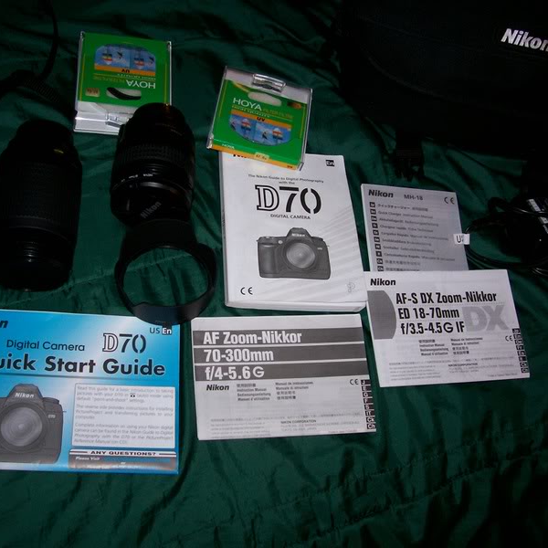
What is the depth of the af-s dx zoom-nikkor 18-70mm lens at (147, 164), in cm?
64.4
